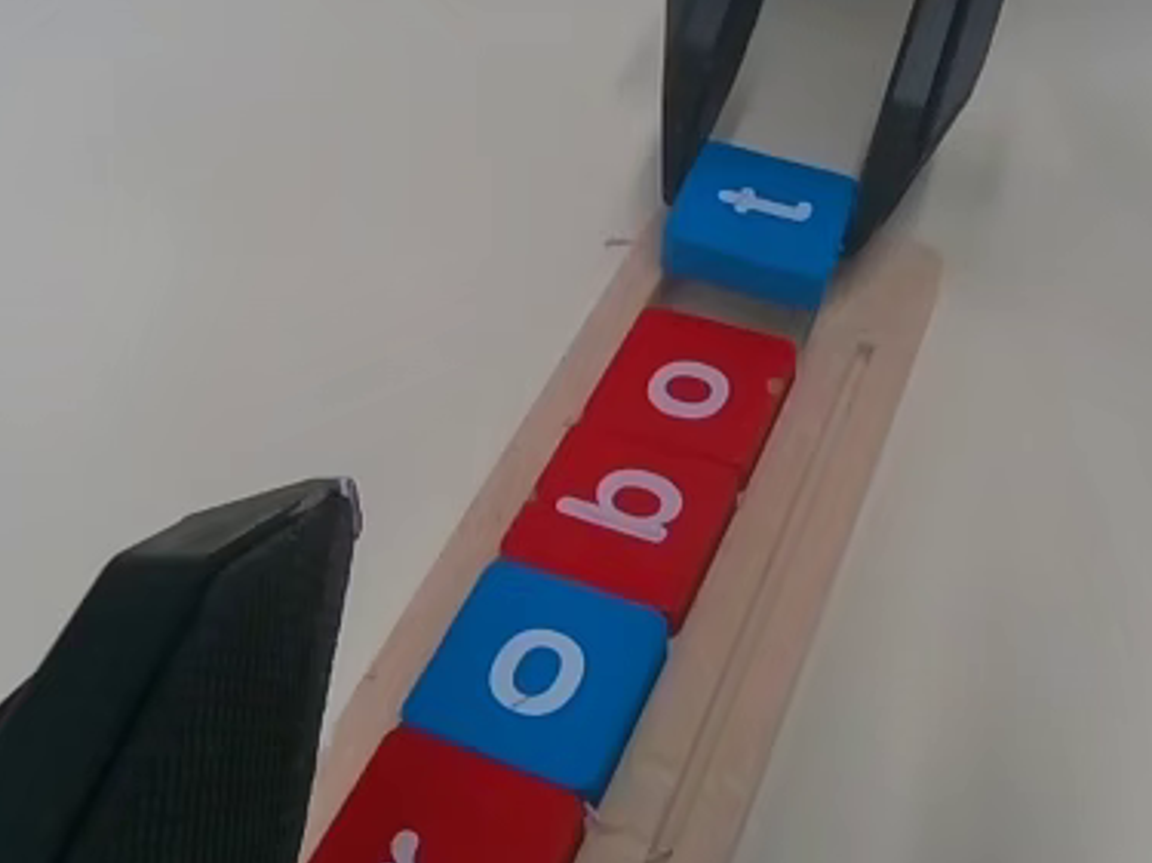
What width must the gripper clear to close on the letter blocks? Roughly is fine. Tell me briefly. Maybe 3 cm.
